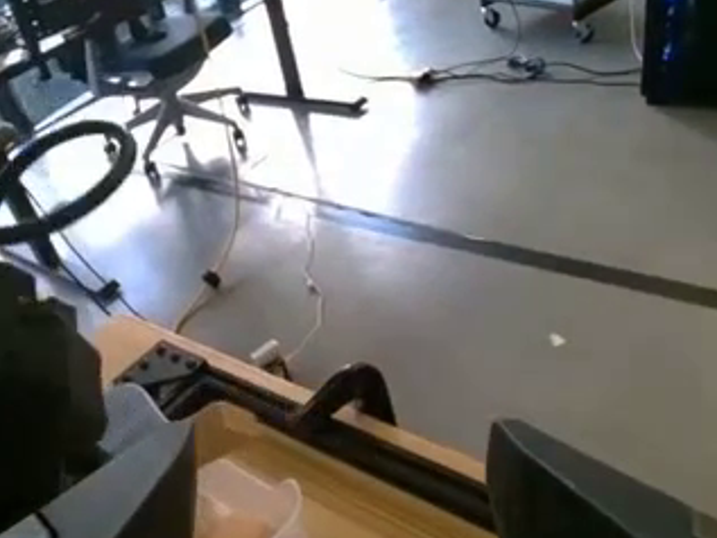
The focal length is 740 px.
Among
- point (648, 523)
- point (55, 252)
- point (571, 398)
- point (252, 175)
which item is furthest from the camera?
point (252, 175)

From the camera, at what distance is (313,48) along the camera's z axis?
160.02 inches

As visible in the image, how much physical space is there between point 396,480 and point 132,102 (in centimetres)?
330.0

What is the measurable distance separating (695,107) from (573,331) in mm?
1271

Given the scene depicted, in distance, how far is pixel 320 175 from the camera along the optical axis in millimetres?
2853

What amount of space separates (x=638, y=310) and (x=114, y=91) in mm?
2354

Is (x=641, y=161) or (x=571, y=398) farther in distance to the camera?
(x=641, y=161)

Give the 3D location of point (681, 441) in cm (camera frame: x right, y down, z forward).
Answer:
(65.6, 35.7, 155.3)

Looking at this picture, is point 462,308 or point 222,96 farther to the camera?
point 222,96

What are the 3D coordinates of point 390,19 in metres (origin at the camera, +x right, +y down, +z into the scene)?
(0.156, -1.345, 4.132)

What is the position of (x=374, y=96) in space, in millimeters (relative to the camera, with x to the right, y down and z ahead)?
(58, -759, 3348)

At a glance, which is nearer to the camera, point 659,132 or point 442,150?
point 659,132

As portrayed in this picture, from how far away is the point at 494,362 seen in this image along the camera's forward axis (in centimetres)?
183.8

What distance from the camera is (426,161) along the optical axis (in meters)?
2.77

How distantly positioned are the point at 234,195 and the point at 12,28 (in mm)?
1006

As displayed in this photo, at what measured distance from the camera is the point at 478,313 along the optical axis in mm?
2005

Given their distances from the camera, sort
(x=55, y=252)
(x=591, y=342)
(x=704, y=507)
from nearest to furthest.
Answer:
(x=704, y=507)
(x=591, y=342)
(x=55, y=252)

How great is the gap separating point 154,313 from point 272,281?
0.39 m

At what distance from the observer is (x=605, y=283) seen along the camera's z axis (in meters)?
2.02

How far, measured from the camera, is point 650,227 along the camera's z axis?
218.2cm

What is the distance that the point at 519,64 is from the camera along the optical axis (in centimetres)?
329.3

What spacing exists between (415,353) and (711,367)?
0.67 m

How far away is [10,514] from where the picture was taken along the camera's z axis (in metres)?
0.29
